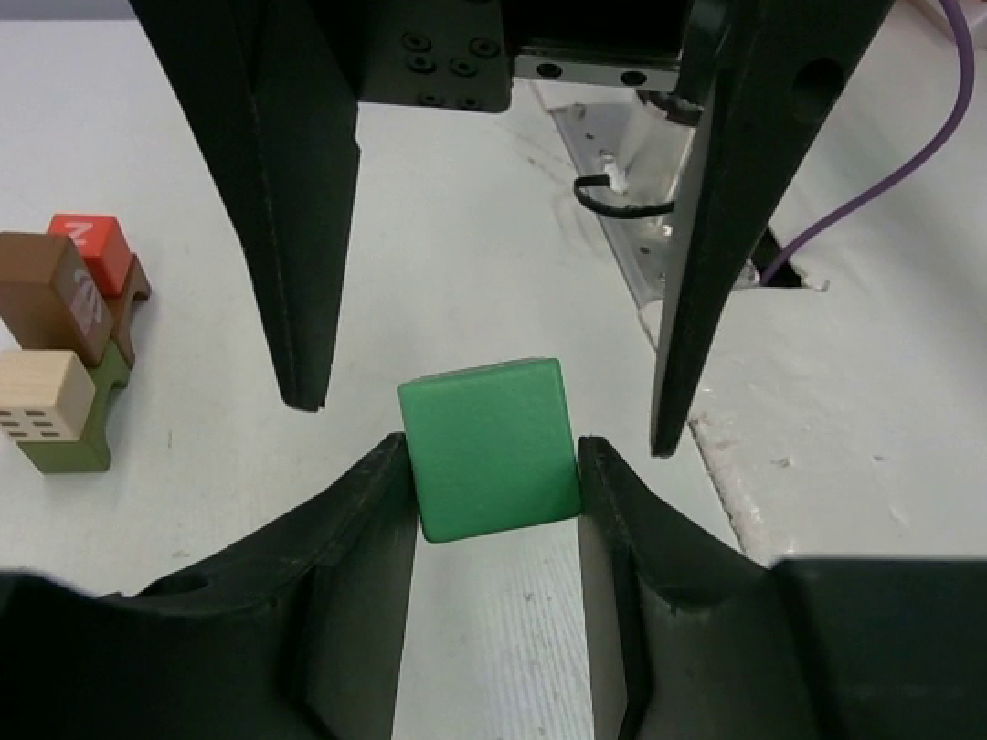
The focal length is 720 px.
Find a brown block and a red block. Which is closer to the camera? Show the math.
Brown block: pixel (35, 276), depth: about 29.6 cm
Red block: pixel (92, 247), depth: about 34.8 cm
Compare the depths: 29.6 < 34.8
Closer to the camera: brown block
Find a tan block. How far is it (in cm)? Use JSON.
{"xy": [35, 395], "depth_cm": 29.7}
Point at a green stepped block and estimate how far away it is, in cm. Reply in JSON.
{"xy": [488, 446], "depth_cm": 15.1}
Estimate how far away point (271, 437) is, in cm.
36.9
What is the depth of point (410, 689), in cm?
30.7
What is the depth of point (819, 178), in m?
0.56
